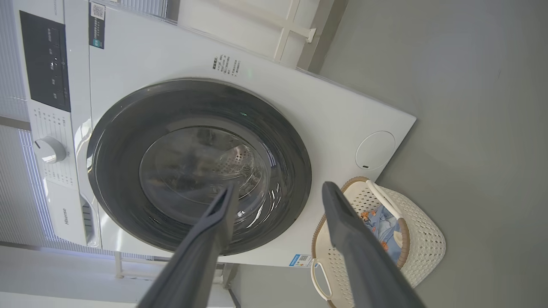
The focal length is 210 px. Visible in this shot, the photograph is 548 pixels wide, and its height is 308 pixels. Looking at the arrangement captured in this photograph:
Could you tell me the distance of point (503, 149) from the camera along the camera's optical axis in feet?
1.063

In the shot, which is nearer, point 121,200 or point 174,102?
point 174,102

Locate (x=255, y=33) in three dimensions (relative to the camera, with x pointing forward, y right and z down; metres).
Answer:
(1.038, -0.089, -0.608)

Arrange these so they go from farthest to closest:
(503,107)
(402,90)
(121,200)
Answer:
(402,90) > (121,200) > (503,107)

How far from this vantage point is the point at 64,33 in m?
0.315

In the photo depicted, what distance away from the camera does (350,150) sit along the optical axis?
0.487 metres

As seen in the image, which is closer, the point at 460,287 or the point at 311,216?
the point at 460,287

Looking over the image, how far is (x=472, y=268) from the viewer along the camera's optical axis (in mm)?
331

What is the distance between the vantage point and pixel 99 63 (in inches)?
13.39

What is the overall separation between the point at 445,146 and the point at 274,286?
97.6 cm

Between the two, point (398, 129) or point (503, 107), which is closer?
point (503, 107)

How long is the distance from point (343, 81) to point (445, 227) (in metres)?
0.620

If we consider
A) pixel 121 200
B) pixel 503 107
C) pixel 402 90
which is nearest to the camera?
pixel 503 107

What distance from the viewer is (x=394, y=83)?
587 mm

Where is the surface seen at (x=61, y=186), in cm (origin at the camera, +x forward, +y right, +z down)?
(44.7, -47.0, 7.0)

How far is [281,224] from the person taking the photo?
535 mm

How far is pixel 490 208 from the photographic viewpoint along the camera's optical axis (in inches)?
12.85

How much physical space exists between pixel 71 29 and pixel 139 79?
122mm

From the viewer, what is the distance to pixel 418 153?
47.3cm

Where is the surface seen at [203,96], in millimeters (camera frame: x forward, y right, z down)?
(343, -114, -96)

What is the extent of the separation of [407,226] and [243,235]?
14.84 inches

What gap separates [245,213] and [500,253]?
48.5 cm

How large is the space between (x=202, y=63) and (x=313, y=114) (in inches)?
8.98
